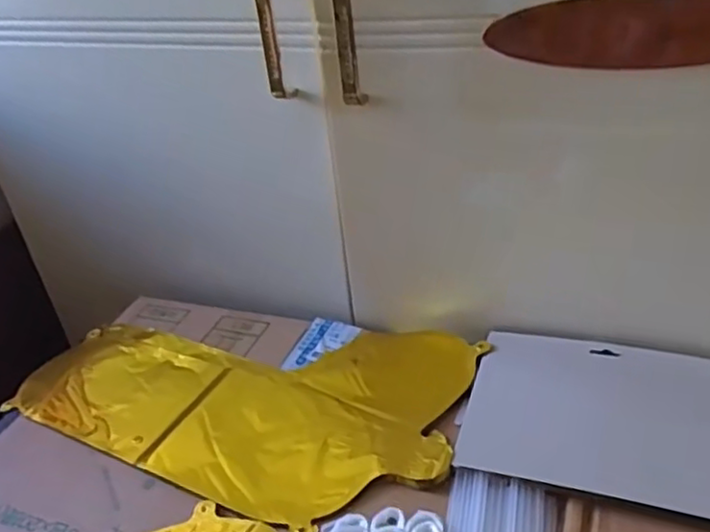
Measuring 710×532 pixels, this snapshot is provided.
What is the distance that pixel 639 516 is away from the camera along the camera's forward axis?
467mm

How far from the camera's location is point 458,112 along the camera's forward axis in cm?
61.1

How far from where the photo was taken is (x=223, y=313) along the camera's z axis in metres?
0.725

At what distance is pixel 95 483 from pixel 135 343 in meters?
0.181

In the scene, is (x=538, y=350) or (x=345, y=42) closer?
(x=345, y=42)

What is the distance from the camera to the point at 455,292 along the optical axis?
2.195ft

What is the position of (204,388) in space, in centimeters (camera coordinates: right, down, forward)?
(-13.6, 11.0, 60.8)

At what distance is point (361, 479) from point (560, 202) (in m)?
0.328

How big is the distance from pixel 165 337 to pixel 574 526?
422mm

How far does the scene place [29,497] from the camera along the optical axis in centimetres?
52.7

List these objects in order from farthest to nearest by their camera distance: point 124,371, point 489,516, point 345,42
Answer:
point 124,371
point 345,42
point 489,516

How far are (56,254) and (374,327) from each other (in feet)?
1.671

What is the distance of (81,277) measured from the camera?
0.955 meters

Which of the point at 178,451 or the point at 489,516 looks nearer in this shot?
the point at 489,516

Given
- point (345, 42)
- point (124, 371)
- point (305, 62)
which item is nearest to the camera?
point (345, 42)

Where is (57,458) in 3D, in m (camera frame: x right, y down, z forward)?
(-0.248, 0.160, 0.556)

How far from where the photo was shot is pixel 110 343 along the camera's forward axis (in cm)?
68.6

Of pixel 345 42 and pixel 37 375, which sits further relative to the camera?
pixel 37 375

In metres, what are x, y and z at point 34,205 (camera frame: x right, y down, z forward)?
(-0.422, -0.080, 0.889)

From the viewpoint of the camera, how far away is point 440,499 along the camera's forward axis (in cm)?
48.5

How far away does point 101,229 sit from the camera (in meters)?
0.927

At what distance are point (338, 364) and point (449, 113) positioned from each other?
0.809ft

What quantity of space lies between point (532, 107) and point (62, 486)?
50.7 cm
